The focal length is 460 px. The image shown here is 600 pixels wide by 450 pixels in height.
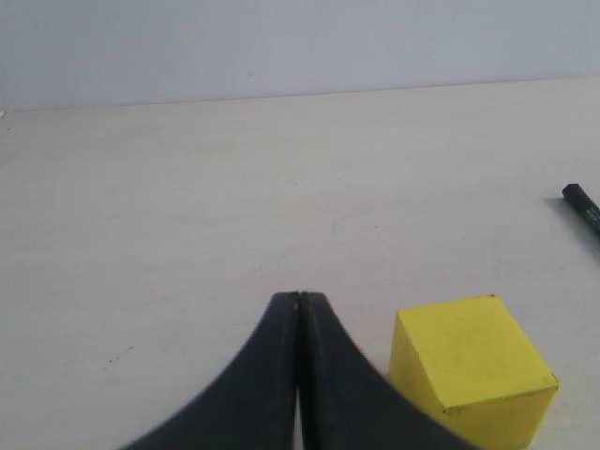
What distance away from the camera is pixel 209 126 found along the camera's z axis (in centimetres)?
62.3

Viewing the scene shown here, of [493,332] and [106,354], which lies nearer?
[493,332]

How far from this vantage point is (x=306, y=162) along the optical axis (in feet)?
1.750

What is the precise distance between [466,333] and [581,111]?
48.8cm

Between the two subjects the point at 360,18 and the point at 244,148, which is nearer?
the point at 244,148

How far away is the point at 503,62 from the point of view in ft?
2.214

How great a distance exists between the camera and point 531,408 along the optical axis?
0.238m

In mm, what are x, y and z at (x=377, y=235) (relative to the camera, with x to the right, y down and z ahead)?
(72, 29, 421)

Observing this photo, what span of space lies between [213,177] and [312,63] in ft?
0.843

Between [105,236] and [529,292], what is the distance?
36.9 centimetres

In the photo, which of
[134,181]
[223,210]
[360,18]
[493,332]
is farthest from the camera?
[360,18]

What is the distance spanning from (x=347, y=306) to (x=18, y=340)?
244mm

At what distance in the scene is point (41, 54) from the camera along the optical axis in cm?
64.3

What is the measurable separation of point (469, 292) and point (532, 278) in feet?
0.182

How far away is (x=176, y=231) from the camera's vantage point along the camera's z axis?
1.440 feet

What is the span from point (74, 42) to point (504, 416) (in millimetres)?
657

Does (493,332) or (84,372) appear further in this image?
(84,372)

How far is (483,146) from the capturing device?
1.786 ft

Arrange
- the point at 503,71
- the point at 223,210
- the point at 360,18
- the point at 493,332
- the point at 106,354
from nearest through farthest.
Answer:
the point at 493,332
the point at 106,354
the point at 223,210
the point at 360,18
the point at 503,71

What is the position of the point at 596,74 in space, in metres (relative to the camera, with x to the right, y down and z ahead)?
(0.444, -0.193, 0.693)

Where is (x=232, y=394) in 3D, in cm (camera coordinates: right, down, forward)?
(-1.0, 3.0, 7.2)

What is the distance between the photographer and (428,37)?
25.53 inches

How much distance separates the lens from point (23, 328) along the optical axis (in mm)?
351
